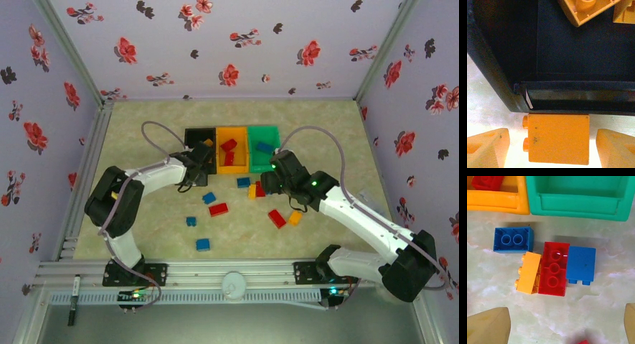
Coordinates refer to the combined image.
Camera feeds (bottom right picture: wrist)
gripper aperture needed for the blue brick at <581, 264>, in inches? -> About 1.2 inches, judging by the image.
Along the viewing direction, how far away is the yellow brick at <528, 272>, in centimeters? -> 22.5 centimeters from the camera.
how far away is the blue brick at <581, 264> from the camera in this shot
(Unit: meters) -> Looks like 0.220 meters.
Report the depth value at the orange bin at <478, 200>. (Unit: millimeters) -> Estimated at 245 millimeters.
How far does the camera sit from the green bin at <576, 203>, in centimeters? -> 22.6 centimeters from the camera.
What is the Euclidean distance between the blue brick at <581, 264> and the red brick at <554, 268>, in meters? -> It comes to 0.036 meters.
